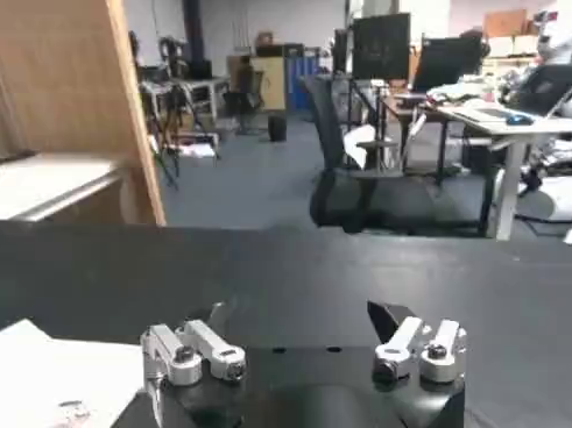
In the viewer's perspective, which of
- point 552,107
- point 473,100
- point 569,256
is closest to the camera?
point 569,256

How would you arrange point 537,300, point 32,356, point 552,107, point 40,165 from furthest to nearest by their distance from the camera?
point 552,107
point 40,165
point 537,300
point 32,356

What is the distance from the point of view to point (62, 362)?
0.359m

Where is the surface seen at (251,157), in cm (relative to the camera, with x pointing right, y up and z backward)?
(-43.0, 68.9, -465.4)

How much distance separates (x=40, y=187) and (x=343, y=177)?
3.591 ft

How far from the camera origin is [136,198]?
134.2 cm

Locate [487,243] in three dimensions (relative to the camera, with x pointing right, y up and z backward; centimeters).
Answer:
(30.3, -4.5, -57.2)

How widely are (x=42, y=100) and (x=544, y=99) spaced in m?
2.033

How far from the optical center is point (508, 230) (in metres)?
1.632

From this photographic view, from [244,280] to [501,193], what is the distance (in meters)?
1.476

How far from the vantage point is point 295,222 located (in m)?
2.850

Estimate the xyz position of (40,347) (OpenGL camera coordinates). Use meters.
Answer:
(-0.255, -0.138, -0.383)

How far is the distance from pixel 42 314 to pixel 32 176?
846 millimetres

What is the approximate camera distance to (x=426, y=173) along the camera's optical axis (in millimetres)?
3503

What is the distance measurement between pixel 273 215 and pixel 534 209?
70.80 inches

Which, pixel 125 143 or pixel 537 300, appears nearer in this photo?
pixel 537 300

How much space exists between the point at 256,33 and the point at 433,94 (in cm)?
569.4

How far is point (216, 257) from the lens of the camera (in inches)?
22.44

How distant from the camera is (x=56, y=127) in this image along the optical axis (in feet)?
5.000

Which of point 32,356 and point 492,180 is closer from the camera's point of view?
point 32,356

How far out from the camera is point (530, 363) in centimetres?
34.8

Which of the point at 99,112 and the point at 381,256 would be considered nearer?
the point at 381,256

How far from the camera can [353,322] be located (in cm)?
41.5
